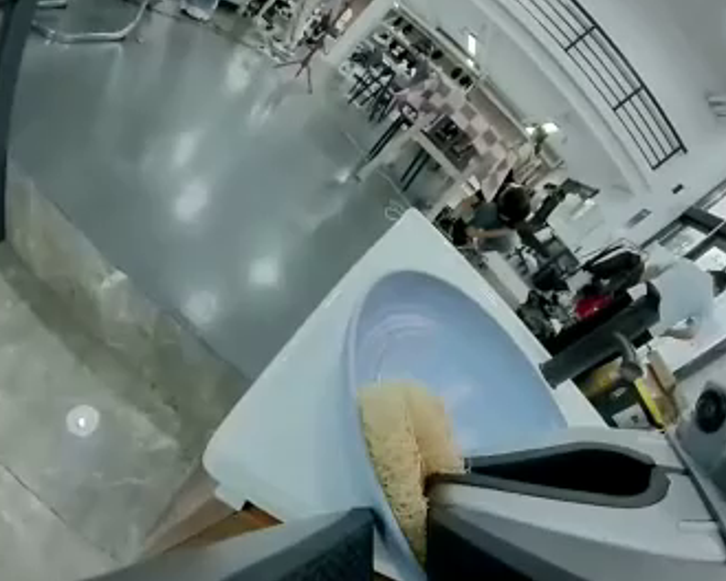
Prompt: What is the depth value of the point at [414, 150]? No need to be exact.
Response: approx. 2.6m

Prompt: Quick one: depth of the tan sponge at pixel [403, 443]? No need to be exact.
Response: approx. 0.1m

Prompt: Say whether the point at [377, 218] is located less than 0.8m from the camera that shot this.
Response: no

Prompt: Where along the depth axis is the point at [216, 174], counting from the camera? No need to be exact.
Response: approx. 1.3m

